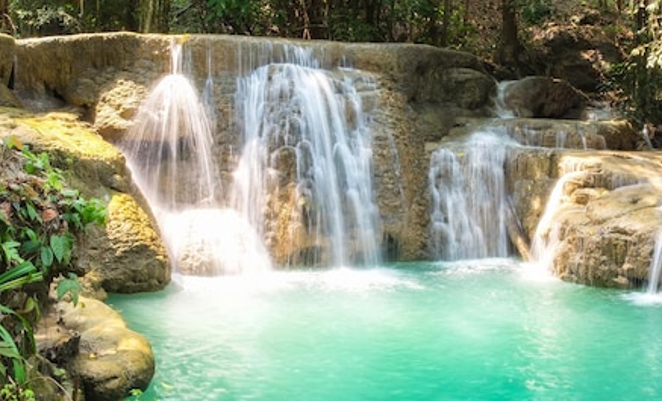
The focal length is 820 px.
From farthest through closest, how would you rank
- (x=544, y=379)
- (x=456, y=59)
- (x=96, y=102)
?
(x=456, y=59) → (x=96, y=102) → (x=544, y=379)

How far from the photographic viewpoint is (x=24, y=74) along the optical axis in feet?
35.3

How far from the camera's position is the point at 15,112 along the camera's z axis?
9876 millimetres

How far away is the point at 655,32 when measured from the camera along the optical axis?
45.5ft

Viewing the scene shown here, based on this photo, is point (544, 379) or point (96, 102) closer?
point (544, 379)

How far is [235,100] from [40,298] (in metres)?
6.76

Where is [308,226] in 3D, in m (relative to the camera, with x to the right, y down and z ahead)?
(-0.30, 0.34, 10.81)

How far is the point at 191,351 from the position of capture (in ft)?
22.0

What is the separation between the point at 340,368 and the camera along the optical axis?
21.1 ft

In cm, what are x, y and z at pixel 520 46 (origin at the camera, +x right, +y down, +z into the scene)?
(387, -315, 1658)

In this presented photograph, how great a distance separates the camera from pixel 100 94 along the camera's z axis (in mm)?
10921

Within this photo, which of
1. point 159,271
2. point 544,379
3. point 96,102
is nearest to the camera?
point 544,379

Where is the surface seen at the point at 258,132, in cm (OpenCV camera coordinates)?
(-100, -94, 1129)

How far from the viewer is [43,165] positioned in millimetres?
4236

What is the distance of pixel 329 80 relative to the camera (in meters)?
11.7

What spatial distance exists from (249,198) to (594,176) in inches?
181

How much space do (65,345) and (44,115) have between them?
5.74m

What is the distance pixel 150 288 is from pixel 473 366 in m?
3.84

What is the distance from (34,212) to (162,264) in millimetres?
5083

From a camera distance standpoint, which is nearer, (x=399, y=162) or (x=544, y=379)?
(x=544, y=379)

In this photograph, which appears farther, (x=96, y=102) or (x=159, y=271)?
(x=96, y=102)

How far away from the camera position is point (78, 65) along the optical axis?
11.0m

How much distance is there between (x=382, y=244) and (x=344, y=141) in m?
1.56
